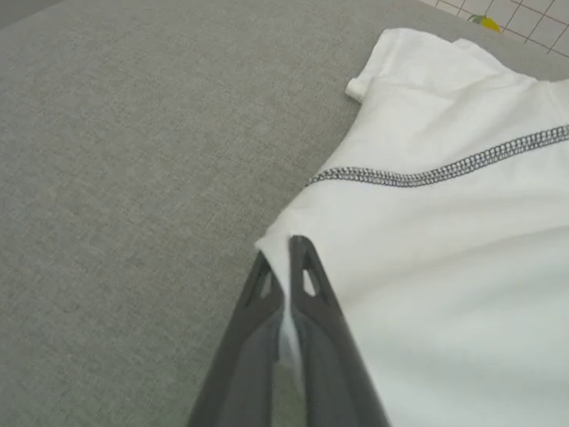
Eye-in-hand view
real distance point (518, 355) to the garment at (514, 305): 22 millimetres.
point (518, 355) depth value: 158 millimetres.
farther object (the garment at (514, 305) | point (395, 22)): Point (395, 22).
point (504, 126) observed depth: 234 millimetres.
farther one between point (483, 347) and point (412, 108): Point (412, 108).
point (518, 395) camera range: 153 millimetres.
